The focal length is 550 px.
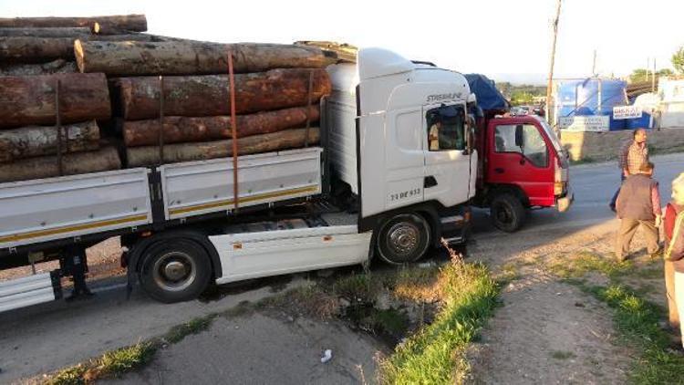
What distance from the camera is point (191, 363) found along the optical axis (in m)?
5.54

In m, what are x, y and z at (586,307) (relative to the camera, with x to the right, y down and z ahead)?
(2.51, 1.18, 5.60)

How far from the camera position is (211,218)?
680 cm

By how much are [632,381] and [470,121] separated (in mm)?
4547

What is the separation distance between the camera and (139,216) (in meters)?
6.37

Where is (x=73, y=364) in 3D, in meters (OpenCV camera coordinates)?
(-2.65, 1.70, 5.39)

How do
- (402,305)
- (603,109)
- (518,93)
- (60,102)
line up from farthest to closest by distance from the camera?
(518,93) > (603,109) > (402,305) > (60,102)

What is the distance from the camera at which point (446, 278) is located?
688 centimetres

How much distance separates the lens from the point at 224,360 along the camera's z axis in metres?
5.64

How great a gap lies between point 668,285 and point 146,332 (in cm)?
536

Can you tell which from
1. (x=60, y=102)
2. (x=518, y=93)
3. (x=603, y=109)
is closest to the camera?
(x=60, y=102)

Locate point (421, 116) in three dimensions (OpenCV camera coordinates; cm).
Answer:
(109, -104, 749)

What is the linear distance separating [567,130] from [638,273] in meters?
19.5

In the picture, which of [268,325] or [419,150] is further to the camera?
[419,150]

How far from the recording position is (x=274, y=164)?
7023mm

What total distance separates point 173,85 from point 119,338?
291 cm

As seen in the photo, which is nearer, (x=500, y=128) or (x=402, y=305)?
(x=402, y=305)

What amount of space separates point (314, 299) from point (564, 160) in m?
4.84

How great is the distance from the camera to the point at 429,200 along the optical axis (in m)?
7.83

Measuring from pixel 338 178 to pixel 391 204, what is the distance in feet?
2.94

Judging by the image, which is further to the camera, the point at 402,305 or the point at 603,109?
the point at 603,109

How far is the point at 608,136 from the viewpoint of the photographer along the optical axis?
2253 cm

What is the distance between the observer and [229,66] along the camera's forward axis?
6.68 meters
